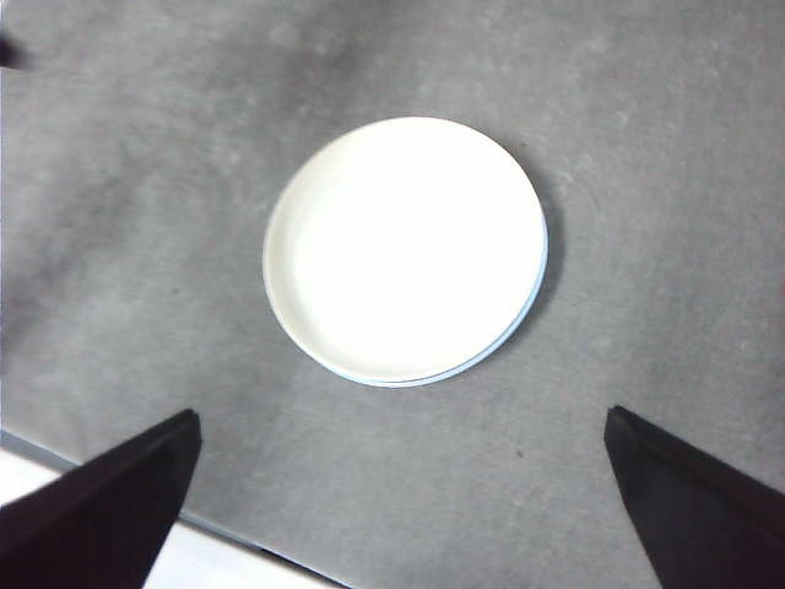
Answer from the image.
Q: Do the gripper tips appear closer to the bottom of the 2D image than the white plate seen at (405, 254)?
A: Yes.
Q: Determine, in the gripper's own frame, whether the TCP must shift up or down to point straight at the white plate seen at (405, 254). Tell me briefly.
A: Shift down.
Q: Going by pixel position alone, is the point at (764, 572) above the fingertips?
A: No.
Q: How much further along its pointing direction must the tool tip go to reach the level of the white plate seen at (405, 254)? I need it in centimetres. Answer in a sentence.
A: Along the gripper's pointing direction, the white plate seen at (405, 254) lies ahead of the fingertips by 30.1 cm.
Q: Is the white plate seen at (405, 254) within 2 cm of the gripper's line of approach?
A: no
